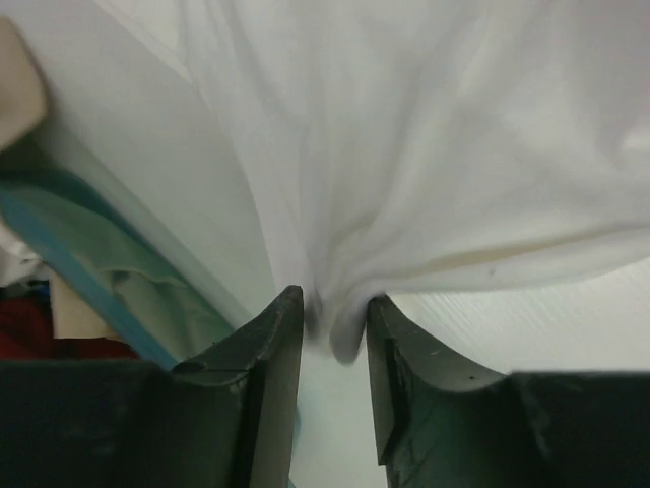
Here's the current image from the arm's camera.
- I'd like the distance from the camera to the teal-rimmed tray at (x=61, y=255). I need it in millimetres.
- 231 millimetres from the camera.
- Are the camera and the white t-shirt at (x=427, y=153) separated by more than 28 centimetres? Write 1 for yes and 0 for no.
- 0
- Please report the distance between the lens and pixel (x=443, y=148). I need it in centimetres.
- It's about 20.7 centimetres away.
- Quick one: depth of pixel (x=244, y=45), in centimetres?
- Close to 22.4 centimetres.
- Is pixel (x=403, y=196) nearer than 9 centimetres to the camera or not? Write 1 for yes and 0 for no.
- 0
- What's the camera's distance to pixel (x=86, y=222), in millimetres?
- Around 277 millimetres.
